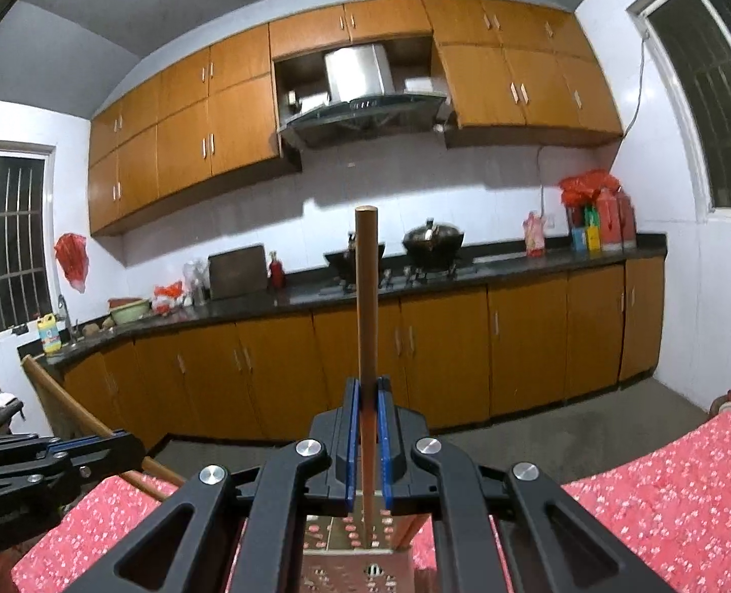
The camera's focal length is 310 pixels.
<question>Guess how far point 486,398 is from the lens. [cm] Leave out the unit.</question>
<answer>135.1</answer>
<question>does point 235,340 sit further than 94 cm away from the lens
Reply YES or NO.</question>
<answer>YES</answer>
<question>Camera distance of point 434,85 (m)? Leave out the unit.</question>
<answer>1.573</answer>
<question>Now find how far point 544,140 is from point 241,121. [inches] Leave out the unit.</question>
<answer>69.5</answer>
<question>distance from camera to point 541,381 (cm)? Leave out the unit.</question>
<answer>131.4</answer>
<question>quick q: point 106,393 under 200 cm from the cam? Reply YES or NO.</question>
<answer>YES</answer>
